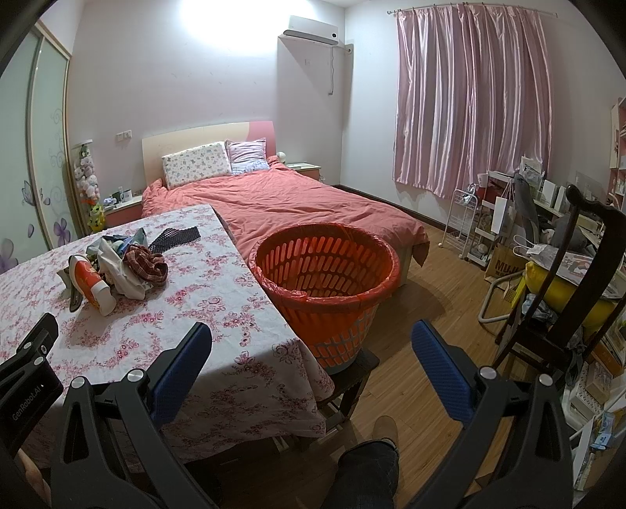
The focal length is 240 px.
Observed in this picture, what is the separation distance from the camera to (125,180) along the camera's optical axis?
1808 mm

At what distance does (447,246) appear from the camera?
2007 millimetres

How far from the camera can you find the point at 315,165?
308.5cm

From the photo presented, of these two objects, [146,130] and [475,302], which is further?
[146,130]

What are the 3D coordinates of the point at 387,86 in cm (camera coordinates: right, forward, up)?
(88.7, 229.7, 201.7)

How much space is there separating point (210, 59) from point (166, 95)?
0.606m

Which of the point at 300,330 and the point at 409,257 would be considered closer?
the point at 300,330

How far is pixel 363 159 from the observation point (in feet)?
9.750

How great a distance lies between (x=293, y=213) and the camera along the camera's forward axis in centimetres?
130.1

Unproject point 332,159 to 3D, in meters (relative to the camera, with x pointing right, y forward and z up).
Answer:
(0.272, 3.202, 1.331)

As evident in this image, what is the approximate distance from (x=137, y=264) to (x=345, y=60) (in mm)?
3629

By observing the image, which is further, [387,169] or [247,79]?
[387,169]

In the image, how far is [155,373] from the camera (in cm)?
6.5

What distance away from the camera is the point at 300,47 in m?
2.180

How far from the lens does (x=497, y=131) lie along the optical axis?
1.455 metres

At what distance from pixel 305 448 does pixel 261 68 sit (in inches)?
125.86

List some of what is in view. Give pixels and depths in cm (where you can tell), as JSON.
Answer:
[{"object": "salmon cover", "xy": [297, 200], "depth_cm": 152.7}, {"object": "orange slatted basket", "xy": [325, 282], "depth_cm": 60.4}, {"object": "cup", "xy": [92, 284]}, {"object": "dark wooden chair", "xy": [567, 290]}]

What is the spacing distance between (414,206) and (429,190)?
0.311 m
